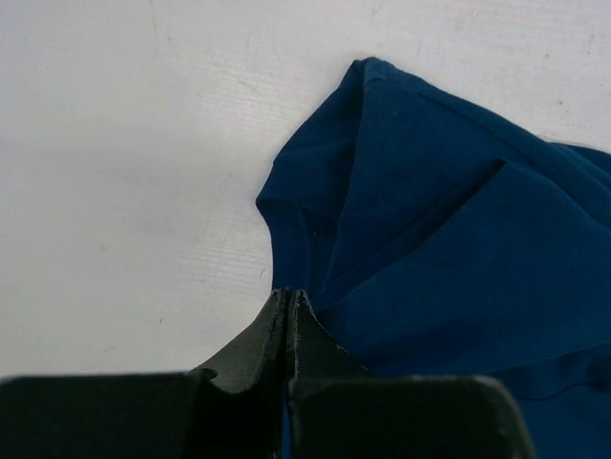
At what distance from the camera does the spot at [437, 329] appear, in m? No need to be exact. Number only.
0.23

Estimate the distance that separates the spot at [503, 126] and the spot at [437, 329]. Use m. No need to be exact. Number only.
0.13

What is the distance between the camera and the spot at [563, 49], in m? No need to be exact. Number only.
0.21

Checking: how far is the spot at [503, 126] from my camera right now, in m? No need to be exact. Number only.
0.21

Need depth of the spot at [60, 224] from the camera. Use m. No need to be exact. Number only.
0.24

The spot at [516, 230] — depth, in m? No need to be exact. Number only.
0.22

How far away from the viewer does the spot at [175, 34] sit, in m? No need to be exact. Number only.
0.22

